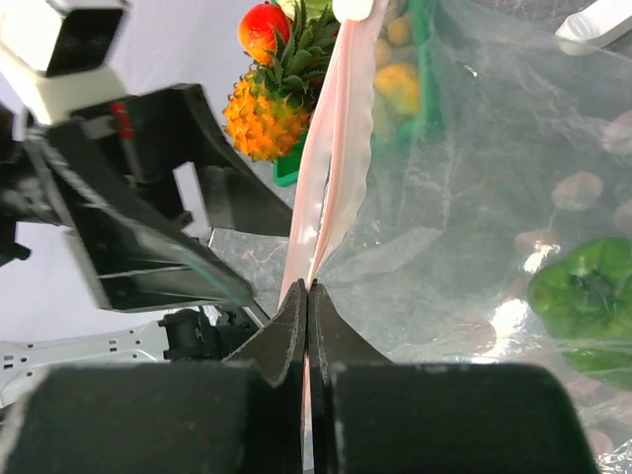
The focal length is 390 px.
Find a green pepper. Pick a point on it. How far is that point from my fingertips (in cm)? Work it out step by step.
Where the fingertips would meet: at (309, 291), depth ~ 14.9 cm
Green pepper: at (583, 296), depth ~ 30.9 cm
Ahead = object depth - fingertip depth = 30.9 - 14.9 = 16.0 cm
Right of the fingertips ~ 21.9 cm
Down from the fingertips ~ 2.7 cm
Straight-line distance = sqrt(ahead**2 + right**2 + down**2) = sqrt(16.0**2 + 21.9**2 + 2.7**2) = 27.3 cm
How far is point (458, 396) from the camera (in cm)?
3.2
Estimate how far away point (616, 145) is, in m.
0.311
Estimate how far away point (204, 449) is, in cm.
3.0
